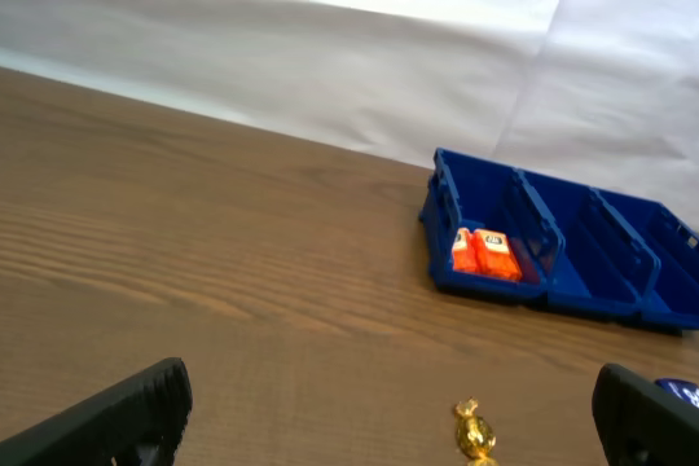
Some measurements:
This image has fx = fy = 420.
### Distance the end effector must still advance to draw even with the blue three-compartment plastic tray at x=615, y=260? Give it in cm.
31.4 centimeters

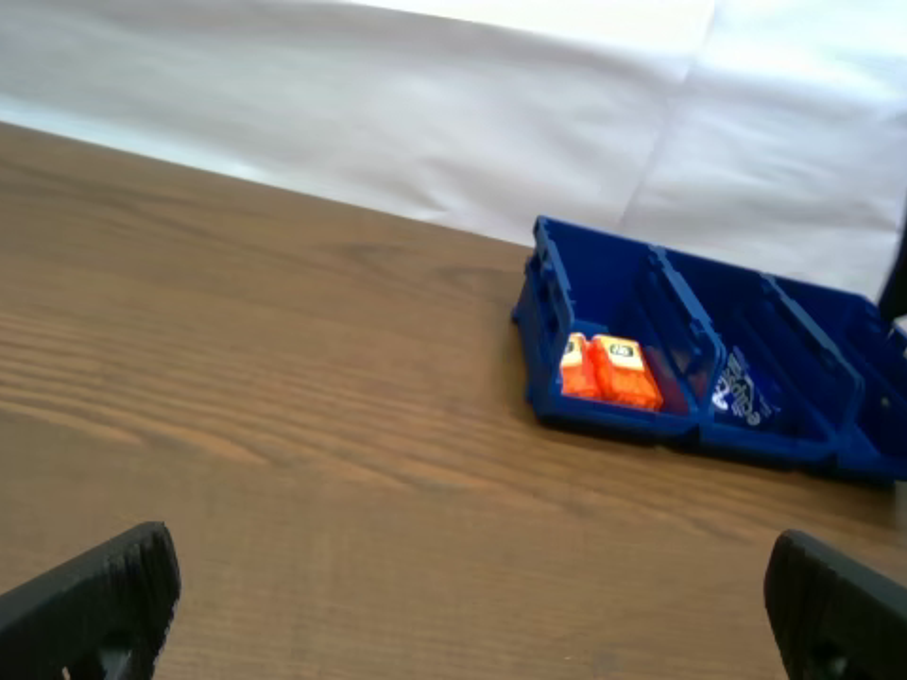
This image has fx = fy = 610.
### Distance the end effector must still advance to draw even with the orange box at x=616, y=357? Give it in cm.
30.4 centimeters

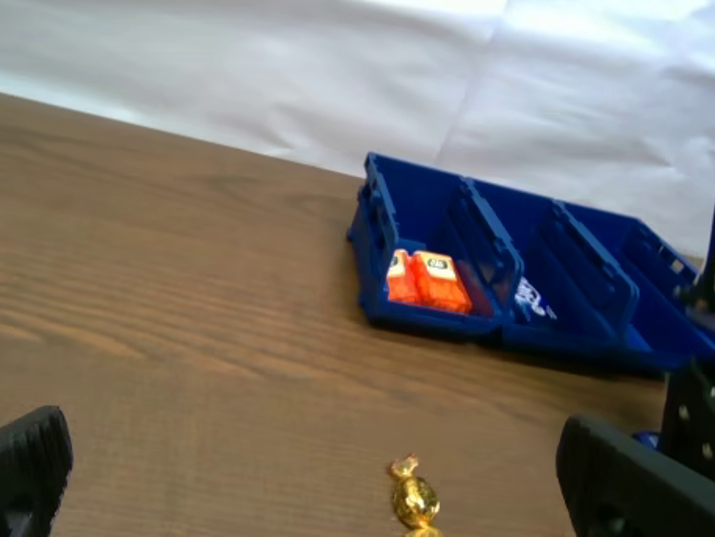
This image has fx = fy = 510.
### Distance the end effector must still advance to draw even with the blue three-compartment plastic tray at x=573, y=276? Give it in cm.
33.1 centimeters

